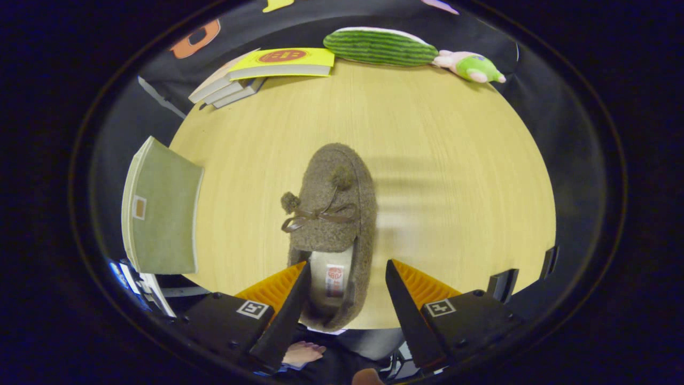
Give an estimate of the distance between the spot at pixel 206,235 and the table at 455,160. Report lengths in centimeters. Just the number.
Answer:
49
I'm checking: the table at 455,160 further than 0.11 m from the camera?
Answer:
Yes.
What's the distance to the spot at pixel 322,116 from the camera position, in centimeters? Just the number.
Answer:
30
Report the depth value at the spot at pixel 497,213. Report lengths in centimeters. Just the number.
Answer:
21
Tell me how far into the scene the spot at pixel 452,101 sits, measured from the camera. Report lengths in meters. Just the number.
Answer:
0.29
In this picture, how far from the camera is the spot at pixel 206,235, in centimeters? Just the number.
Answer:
26
